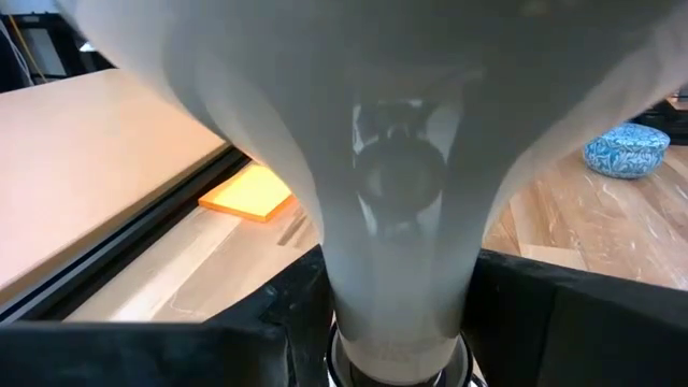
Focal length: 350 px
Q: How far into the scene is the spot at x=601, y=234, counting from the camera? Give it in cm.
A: 25.9 cm
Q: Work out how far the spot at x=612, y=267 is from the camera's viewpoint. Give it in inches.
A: 9.0 in
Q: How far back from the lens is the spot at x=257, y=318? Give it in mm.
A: 61 mm
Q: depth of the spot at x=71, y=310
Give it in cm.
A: 21.4 cm
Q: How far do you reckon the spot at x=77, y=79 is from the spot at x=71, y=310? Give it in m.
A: 0.949 m
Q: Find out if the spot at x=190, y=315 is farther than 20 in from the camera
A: no
